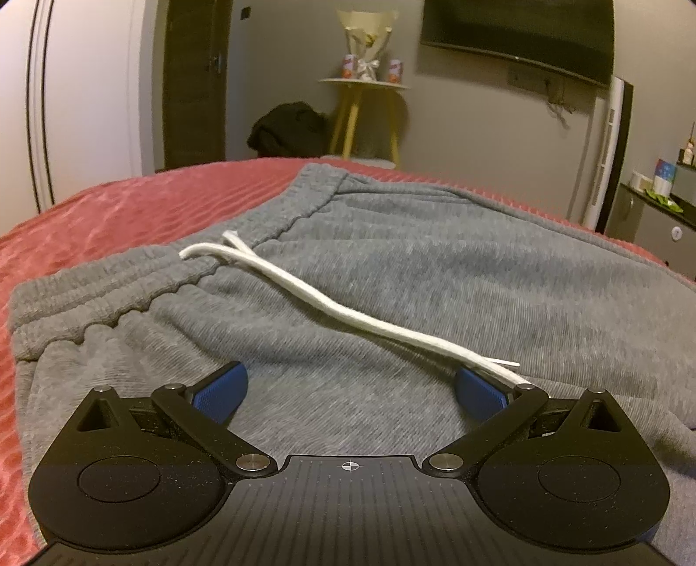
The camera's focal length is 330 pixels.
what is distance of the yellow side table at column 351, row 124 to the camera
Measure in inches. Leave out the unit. 55.2
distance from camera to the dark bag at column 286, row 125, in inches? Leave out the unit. 63.4
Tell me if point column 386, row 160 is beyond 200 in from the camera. no
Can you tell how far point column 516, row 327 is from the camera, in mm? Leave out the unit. 156
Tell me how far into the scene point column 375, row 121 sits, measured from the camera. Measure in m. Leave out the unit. 1.706
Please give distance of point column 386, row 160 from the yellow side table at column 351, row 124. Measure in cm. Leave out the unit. 38.6
